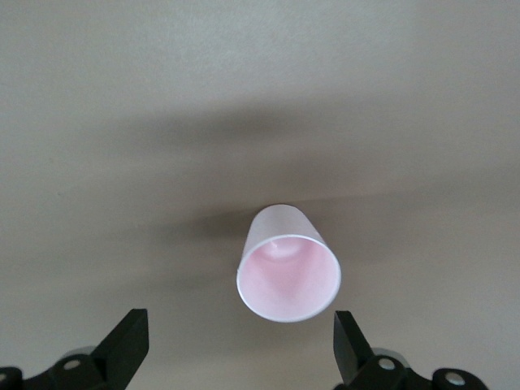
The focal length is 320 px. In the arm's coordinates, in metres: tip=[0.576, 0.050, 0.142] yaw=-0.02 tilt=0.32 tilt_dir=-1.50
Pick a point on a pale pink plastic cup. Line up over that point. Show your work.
Pale pink plastic cup: pixel (289, 271)
Where the gripper would land: (246, 202)
Offset right in the picture ≈ 0.039 m
Offset up in the picture ≈ -0.061 m
Picture right, in the arm's axes = (cos(yaw), sin(yaw)) = (cos(-0.02), sin(-0.02)) = (1.000, -0.020)
Picture up, in the arm's axes = (-sin(yaw), cos(yaw)) = (0.020, 1.000)
Move = offset right × picture right + offset up × picture up = 0.039 × (1.000, -0.020) + (-0.061) × (0.020, 1.000) = (0.038, -0.062) m
Goal = tip + move = (0.576, 0.050) + (0.038, -0.062) = (0.614, -0.012) m
Length of the move = √(0.038² + (-0.062)²) = 0.073 m
Already lined up (within 0.02 m)? 0.073 ≥ 0.02, so no
